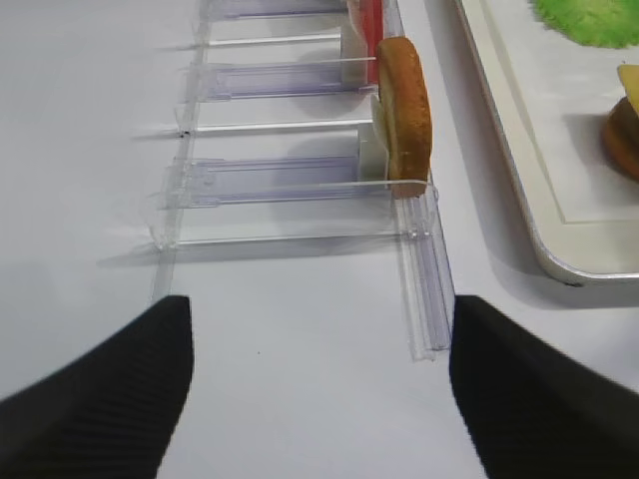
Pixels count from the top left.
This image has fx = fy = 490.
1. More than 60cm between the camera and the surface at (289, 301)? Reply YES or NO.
NO
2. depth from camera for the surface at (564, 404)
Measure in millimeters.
72mm
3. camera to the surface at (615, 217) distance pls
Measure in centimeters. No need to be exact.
36cm
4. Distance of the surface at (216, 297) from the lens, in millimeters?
343mm
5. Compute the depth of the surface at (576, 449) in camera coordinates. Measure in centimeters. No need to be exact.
7cm
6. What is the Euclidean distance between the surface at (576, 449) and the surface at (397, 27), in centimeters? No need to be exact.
47cm
